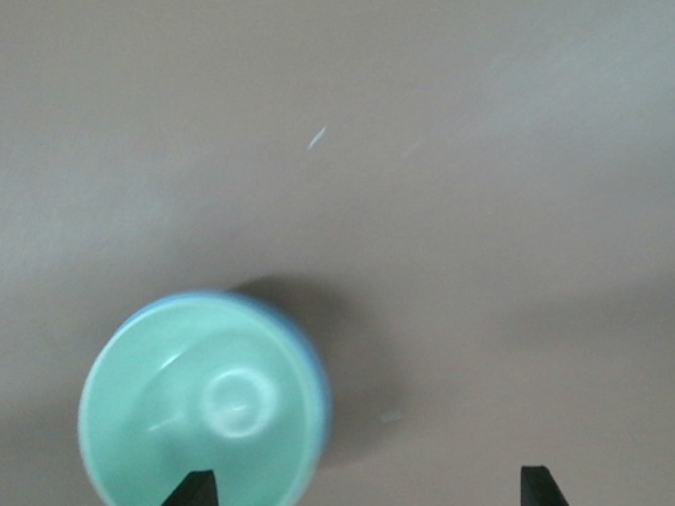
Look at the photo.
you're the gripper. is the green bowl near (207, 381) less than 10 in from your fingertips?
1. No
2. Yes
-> 2
